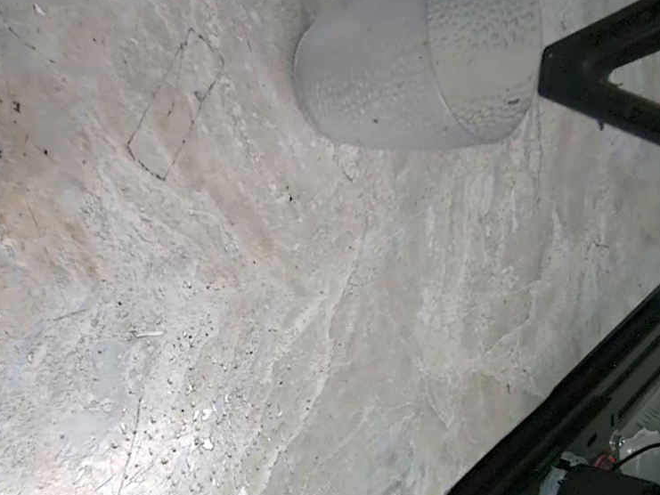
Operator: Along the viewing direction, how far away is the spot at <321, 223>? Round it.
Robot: 29 cm
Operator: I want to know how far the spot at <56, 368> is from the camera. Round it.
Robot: 20 cm
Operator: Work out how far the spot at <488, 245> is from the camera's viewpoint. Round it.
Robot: 39 cm
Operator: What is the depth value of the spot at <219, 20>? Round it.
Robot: 25 cm
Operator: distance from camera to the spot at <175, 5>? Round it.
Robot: 24 cm
